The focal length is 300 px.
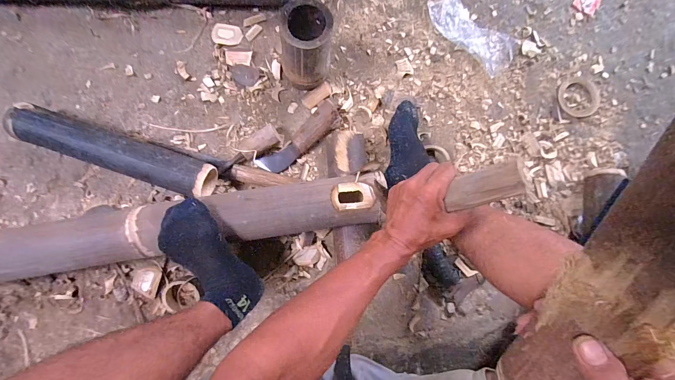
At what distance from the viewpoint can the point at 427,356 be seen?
1.921 ft

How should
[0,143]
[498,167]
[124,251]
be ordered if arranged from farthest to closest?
[0,143] > [124,251] > [498,167]

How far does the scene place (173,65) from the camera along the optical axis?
617mm

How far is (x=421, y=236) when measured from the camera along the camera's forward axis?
1.248 ft

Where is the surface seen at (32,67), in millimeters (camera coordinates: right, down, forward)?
(-611, -245, 597)

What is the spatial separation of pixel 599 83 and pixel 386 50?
49.6 centimetres

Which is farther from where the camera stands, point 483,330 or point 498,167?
point 483,330

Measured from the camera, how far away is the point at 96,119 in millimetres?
599

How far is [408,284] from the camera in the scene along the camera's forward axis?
1.983 ft

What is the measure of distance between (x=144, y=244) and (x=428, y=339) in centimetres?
55.1

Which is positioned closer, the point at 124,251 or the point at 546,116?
the point at 124,251

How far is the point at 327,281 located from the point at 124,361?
21.3 centimetres

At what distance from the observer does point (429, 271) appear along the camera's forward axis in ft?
2.02

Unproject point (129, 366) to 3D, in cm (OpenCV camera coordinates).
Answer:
(-20.1, 17.0, 28.7)

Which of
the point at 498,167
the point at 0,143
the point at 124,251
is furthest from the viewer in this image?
the point at 0,143

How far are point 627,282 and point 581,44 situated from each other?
73.4 cm

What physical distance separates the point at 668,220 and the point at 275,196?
45.0 centimetres

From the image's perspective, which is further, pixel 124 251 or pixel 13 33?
pixel 13 33

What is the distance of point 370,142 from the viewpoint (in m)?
0.64

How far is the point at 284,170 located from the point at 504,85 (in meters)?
0.53

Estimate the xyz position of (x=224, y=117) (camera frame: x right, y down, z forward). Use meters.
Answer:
(-0.234, -0.151, 0.618)

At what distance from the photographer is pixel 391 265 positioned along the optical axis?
14.52 inches

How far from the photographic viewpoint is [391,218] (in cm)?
40.1
